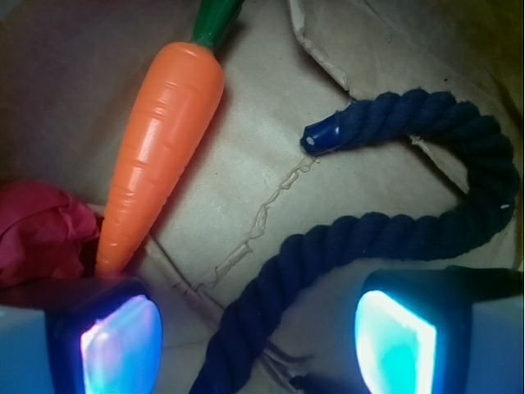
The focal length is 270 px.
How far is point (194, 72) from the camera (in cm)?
9.9
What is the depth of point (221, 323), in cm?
9.1
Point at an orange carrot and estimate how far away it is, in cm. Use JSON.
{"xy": [181, 90], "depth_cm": 9.8}
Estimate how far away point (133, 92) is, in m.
0.120
